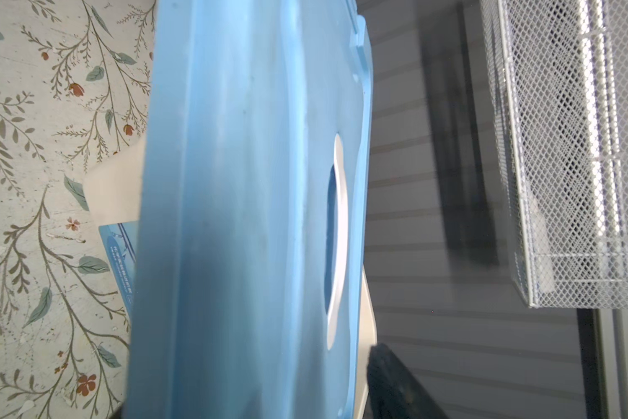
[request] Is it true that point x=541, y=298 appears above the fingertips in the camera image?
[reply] Yes.
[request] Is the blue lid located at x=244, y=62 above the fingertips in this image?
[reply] Yes.
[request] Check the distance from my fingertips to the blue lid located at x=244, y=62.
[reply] 8.5 cm.
